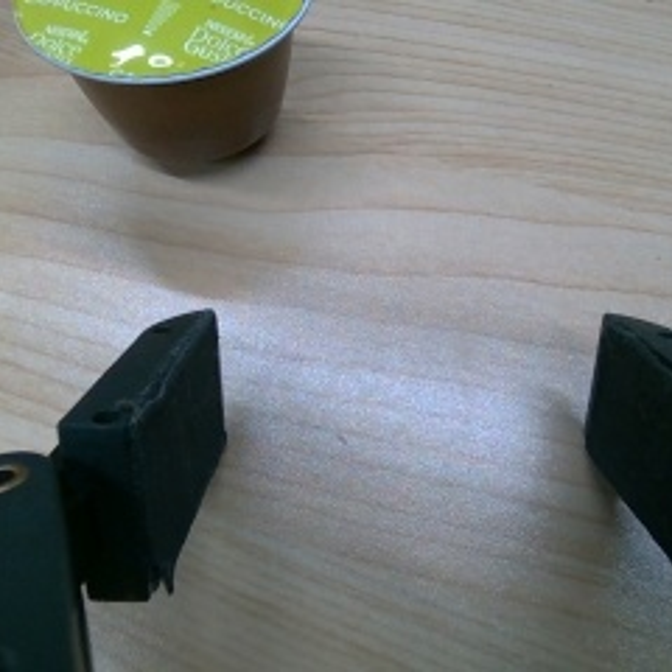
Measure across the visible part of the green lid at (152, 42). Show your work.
Actual size ≈ 4.2 cm
Edge pixels: (26, 42), (278, 42)
Apparent size = 278 − 26 = 252 px
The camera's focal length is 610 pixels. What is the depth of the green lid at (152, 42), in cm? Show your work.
Distance = focal length × actual size ÷ apparent size = 610 × 4.2 ÷ 252 = 10.2 cm
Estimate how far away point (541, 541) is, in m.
0.097
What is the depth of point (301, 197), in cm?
13.1
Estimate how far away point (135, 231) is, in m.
0.127
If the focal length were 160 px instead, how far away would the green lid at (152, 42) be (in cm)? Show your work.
Distance = focal length × actual size ÷ apparent size = 160 × 4.2 ÷ 252 = 2.7 cm
